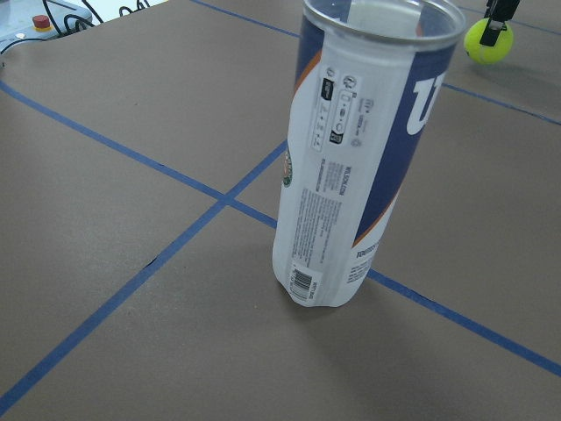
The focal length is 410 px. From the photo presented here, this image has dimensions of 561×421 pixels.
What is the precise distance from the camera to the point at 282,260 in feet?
0.97

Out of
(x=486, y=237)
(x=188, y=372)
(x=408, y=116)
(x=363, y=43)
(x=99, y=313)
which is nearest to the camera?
(x=363, y=43)

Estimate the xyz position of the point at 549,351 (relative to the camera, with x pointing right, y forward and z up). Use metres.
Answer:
(0.203, 0.306, -0.105)

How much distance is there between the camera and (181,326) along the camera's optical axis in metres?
0.29

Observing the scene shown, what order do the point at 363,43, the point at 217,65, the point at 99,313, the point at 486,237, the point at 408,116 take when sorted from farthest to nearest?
the point at 217,65
the point at 486,237
the point at 99,313
the point at 408,116
the point at 363,43

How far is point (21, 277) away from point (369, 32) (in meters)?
0.30

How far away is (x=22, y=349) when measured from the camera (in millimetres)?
271

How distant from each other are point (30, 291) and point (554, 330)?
1.328 ft

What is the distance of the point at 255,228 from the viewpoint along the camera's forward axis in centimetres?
36.8

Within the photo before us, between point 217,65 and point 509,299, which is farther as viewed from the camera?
point 217,65

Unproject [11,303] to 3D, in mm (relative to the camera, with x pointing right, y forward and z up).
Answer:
(-195, 294, -67)

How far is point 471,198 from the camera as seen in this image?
1.397ft

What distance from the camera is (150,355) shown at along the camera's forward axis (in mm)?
277

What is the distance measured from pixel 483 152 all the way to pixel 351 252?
0.32 m

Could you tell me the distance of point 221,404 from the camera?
0.26 meters

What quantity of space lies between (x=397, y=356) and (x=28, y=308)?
0.27 meters

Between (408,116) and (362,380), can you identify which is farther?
(362,380)

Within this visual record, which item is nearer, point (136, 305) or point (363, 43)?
point (363, 43)

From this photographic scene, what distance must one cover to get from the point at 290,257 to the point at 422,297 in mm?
125

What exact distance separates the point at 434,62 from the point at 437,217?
0.25 metres

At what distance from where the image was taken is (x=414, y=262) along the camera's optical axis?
0.36 metres

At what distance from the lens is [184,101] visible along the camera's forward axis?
0.51 m

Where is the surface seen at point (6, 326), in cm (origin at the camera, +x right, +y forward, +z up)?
(-19.1, 28.1, -8.0)
